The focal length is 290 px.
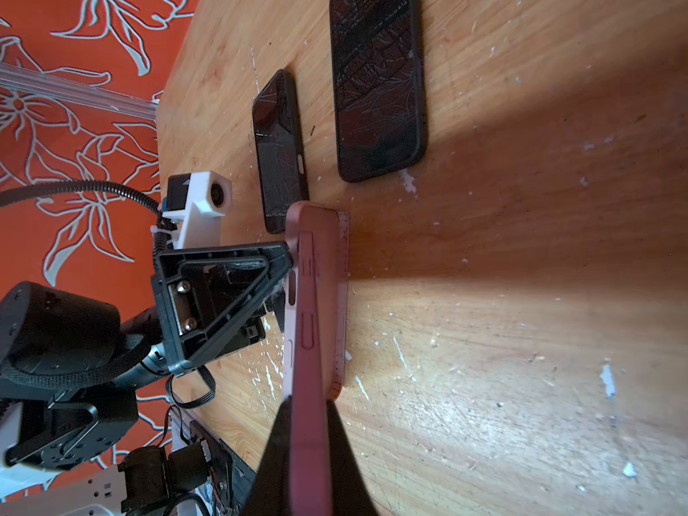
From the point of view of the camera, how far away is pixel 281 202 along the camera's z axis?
29.7 centimetres

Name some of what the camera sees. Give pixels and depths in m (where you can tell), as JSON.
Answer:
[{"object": "case", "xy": [339, 286]}, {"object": "phone", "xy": [281, 164], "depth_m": 0.291}]

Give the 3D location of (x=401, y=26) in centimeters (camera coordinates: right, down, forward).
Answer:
(3.6, -13.9, 18.8)

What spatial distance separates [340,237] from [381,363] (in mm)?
96

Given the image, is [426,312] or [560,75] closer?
[560,75]

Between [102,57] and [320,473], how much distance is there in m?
0.878

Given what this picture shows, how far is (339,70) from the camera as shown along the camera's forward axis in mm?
231

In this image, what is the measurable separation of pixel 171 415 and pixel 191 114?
2.271ft

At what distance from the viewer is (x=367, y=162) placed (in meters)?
0.216

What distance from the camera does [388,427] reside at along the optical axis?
0.224m

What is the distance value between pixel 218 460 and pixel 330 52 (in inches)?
22.01

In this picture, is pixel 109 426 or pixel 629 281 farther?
pixel 109 426

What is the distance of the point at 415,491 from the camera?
0.211 metres

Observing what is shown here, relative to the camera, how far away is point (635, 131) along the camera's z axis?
0.131 meters

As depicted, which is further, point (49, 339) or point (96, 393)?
point (96, 393)

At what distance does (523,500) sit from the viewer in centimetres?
16.6

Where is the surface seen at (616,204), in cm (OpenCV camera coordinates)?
(11.2, -2.1, 13.6)

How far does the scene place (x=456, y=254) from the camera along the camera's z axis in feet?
0.602
